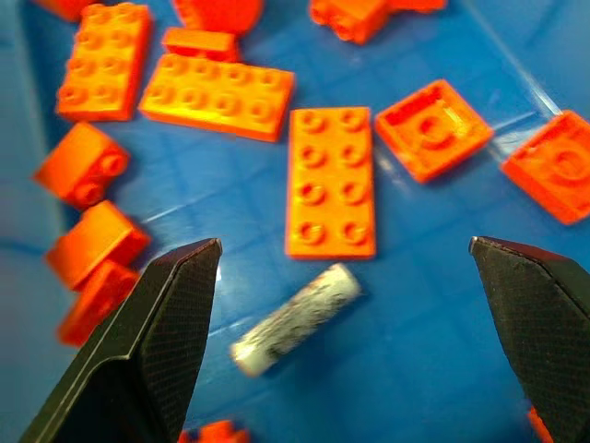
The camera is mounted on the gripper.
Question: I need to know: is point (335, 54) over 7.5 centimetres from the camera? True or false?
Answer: True.

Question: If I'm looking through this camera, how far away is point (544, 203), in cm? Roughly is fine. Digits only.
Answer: 13

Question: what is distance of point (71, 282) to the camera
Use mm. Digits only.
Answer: 130

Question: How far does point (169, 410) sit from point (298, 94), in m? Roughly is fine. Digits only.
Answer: 0.14

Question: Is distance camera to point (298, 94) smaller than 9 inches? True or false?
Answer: True.

